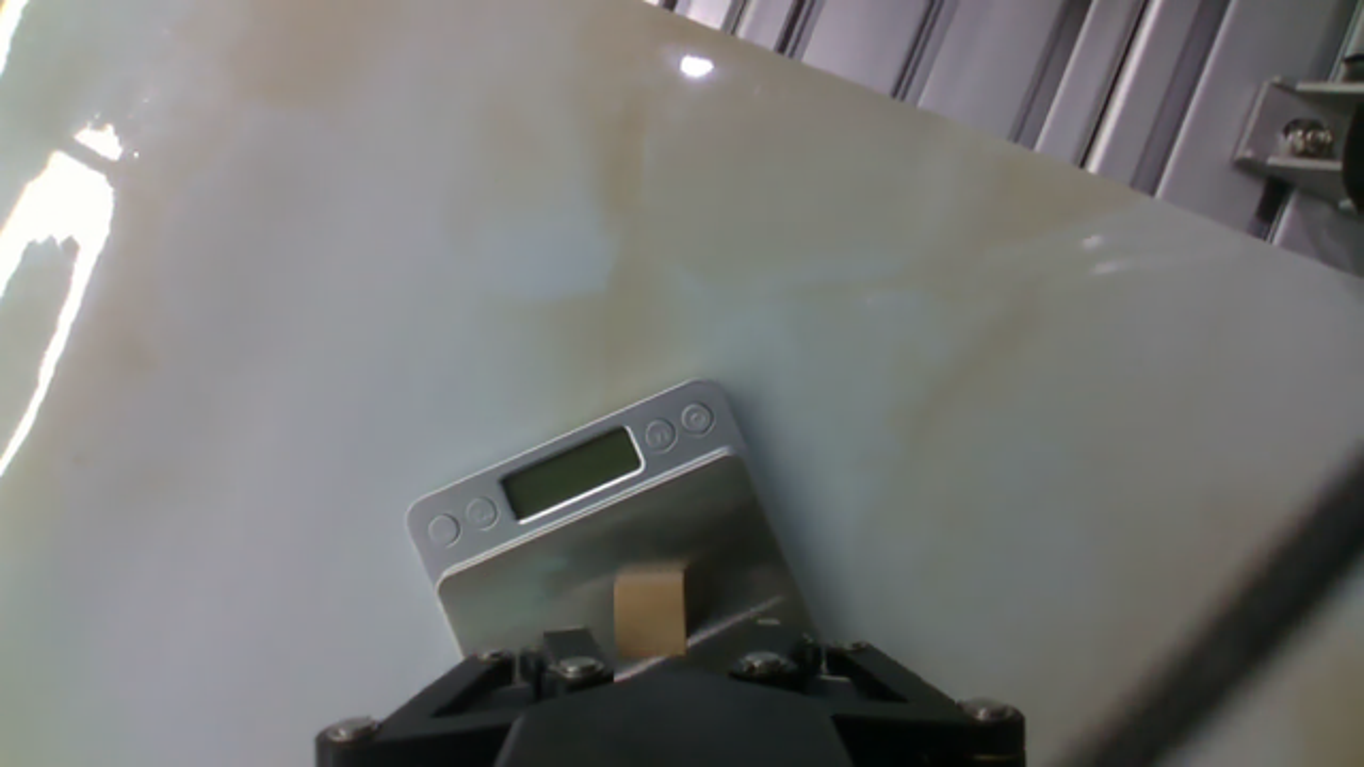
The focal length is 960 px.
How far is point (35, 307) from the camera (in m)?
0.306
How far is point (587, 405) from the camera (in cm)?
30.3
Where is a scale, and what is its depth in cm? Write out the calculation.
Location: (631, 493)
Edge pixels: (448, 616), (758, 500)
Size in the image = √((758 - 448)² + (616 - 500)²) = 331 px
Actual size ≈ 9.8 cm
Depth = focal length × actual size / size in the image = 960 × 9.8 / 331 = 28.4 cm
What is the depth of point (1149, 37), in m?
0.306
